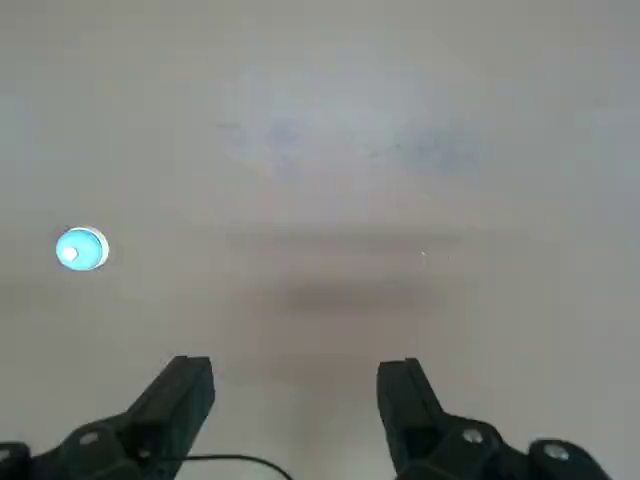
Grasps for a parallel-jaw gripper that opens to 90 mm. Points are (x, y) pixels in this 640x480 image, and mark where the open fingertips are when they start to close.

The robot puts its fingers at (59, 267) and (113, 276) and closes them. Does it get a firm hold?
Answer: No

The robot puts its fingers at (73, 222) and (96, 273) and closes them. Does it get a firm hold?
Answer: Yes

